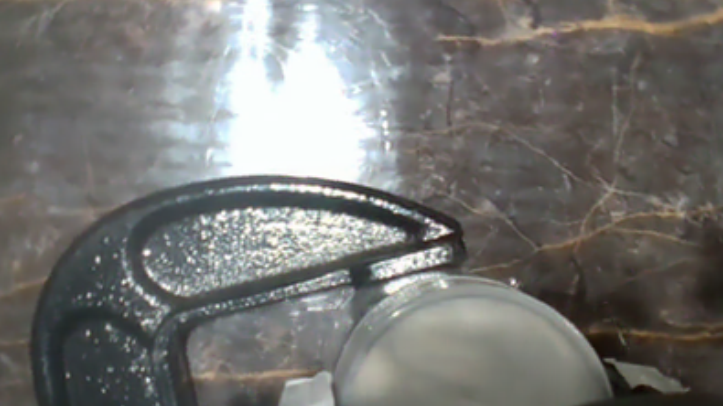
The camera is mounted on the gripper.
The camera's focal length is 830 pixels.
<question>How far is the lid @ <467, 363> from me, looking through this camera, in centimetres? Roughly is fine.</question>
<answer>21 centimetres</answer>
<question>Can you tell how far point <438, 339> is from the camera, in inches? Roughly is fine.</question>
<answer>8 inches</answer>
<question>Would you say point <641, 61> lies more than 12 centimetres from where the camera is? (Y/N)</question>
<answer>Y</answer>
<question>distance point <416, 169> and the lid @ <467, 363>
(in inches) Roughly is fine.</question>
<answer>3 inches</answer>
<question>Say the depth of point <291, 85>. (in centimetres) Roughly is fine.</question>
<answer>27 centimetres</answer>
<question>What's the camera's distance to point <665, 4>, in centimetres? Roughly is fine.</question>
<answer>28 centimetres</answer>
